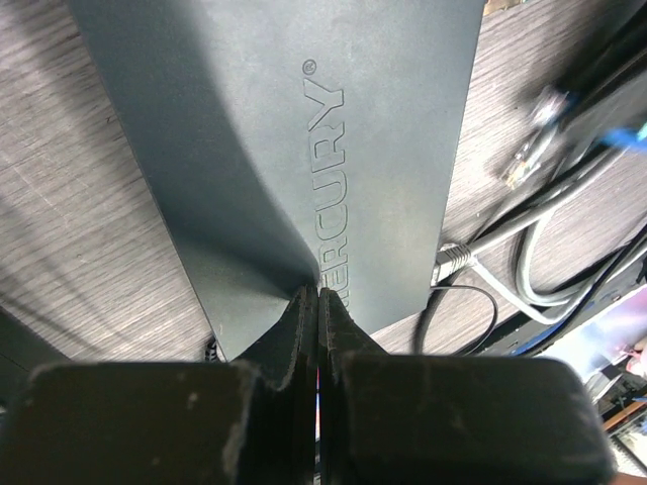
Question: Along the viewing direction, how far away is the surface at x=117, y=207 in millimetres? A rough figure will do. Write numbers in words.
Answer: one hundred twenty-four millimetres

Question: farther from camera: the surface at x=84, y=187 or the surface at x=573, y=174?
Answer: the surface at x=573, y=174

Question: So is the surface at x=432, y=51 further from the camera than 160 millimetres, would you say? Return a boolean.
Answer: false

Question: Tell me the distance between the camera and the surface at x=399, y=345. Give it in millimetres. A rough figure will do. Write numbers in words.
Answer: two hundred eighty-eight millimetres

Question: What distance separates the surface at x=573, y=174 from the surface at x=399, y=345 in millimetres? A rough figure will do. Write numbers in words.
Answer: one hundred fifty-six millimetres

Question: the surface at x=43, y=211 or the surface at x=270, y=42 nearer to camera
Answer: the surface at x=270, y=42

